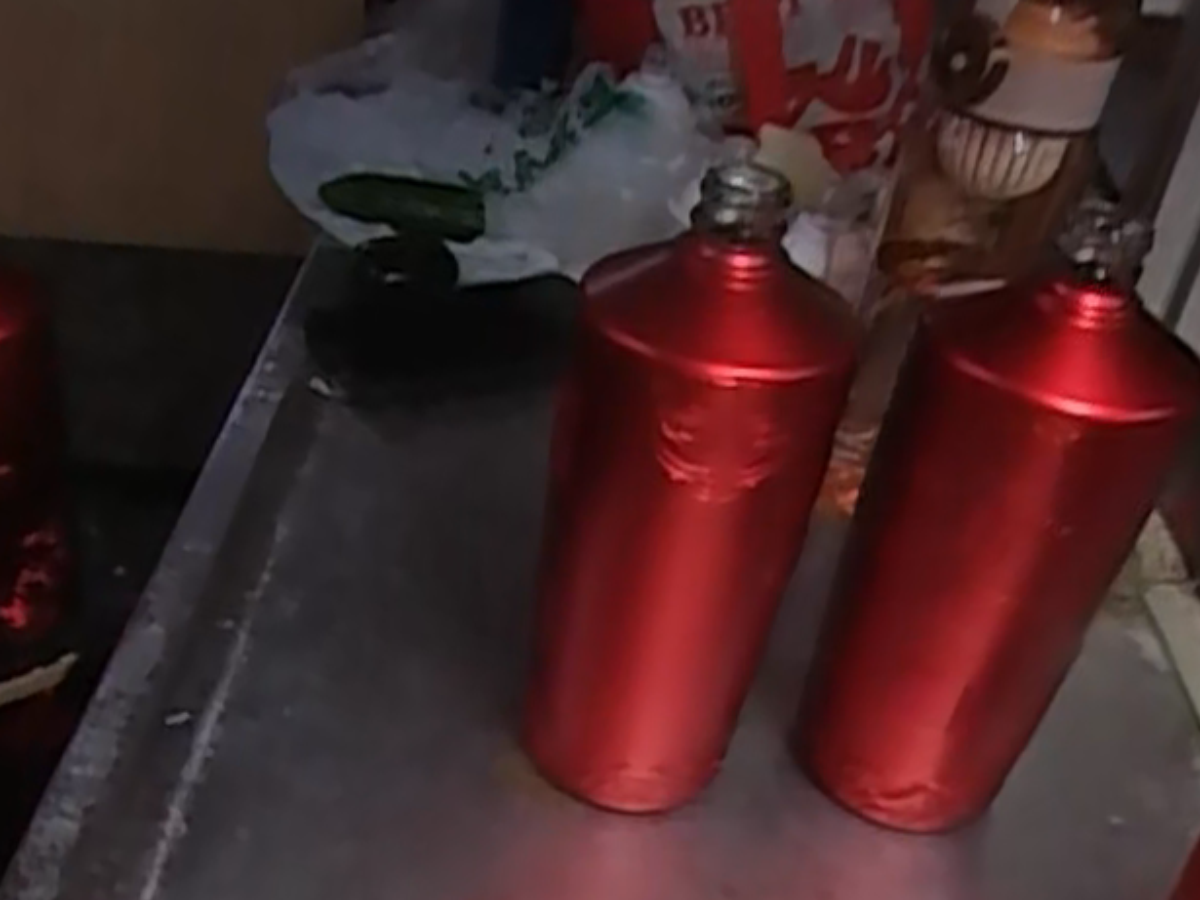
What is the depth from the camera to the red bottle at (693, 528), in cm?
45.5
